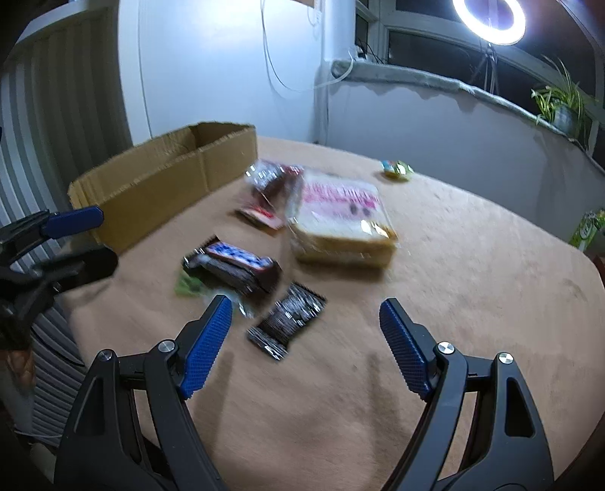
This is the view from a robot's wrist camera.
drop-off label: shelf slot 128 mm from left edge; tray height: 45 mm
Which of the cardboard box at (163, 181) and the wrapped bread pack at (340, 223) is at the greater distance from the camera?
cardboard box
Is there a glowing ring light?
Yes, a ring light is glowing near the window.
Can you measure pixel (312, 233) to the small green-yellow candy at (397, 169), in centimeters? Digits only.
21.6
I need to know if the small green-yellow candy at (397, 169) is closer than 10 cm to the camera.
no
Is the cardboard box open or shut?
Open at the top
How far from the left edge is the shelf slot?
The shelf slot is 128 mm from the left edge.
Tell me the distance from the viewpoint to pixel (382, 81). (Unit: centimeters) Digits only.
59.0
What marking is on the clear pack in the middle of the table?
It has pink lettering on its clear wrapping.
